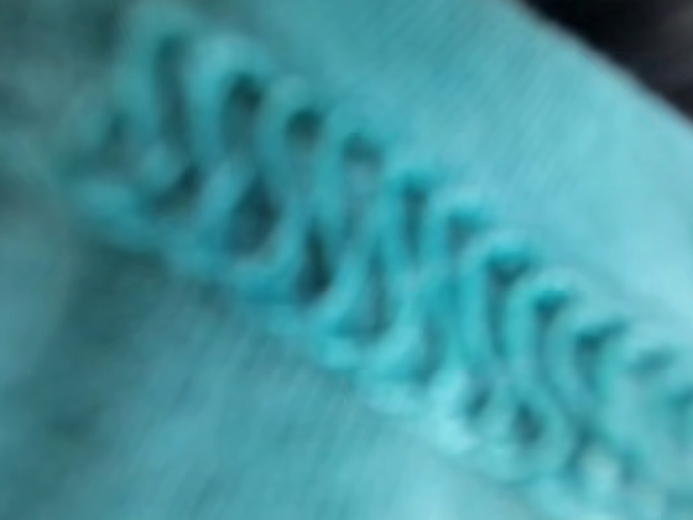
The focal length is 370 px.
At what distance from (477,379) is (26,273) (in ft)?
0.301

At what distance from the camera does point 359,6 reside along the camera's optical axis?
0.285 feet

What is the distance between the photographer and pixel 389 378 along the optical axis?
0.079 m

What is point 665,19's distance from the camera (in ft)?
0.357

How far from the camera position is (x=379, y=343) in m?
0.078

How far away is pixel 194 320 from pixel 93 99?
4.5 centimetres

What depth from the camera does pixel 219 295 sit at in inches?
3.00

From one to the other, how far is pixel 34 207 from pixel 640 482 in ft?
0.484

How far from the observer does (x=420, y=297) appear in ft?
0.268

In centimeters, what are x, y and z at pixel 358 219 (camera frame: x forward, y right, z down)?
(8.1, 0.3, -0.9)

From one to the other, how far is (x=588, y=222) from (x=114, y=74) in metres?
0.109

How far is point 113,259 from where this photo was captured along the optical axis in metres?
0.073

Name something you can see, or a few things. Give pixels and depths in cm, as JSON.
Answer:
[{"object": "teal cloth", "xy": [318, 285], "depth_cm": 8.0}]

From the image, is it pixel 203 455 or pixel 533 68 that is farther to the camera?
pixel 533 68

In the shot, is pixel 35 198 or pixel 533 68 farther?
pixel 533 68

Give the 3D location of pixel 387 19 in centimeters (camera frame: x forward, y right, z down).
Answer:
(8.8, 0.9, -5.4)

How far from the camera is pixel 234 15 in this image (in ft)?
0.265
